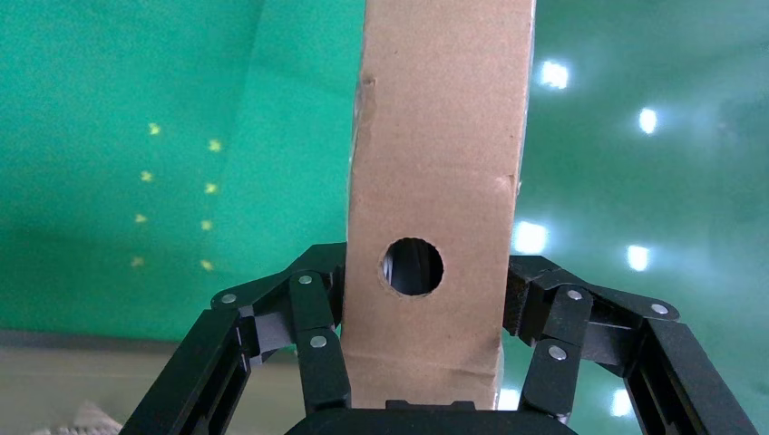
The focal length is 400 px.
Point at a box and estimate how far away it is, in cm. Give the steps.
Position in the image: (447, 47)
Edge pixels: (351, 195), (513, 209)
Span in pixels = √((513 − 351)² + (209 − 195)²) = 163 px
Real span ≈ 4.8 cm
Depth = focal length × real span / span in pixels = 400 × 4.8 / 163 = 11.8 cm
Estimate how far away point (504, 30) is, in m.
0.113
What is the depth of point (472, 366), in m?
0.119
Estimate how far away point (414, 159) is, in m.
0.117
